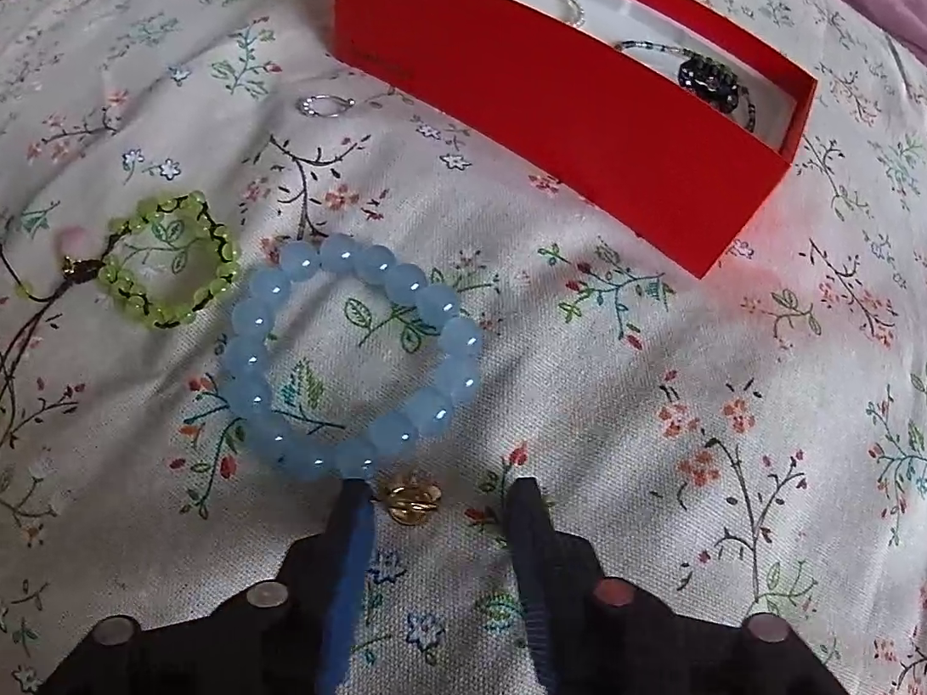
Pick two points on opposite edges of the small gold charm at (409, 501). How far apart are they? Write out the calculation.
Actual span ≈ 1.3 cm
Endpoints: (409, 473), (409, 525)
Span in the image = 525 - 473 = 52 px
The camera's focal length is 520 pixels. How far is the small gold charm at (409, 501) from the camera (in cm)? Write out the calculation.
Distance = focal length · actual span / span in the image = 520 · 1.3 / 52 = 13.0 cm
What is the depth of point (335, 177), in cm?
16.3
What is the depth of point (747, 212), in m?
0.134
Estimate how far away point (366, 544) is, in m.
0.099
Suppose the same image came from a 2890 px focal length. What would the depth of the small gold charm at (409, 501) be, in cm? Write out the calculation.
Distance = focal length · actual span / span in the image = 2890 · 1.3 / 52 = 72.2 cm
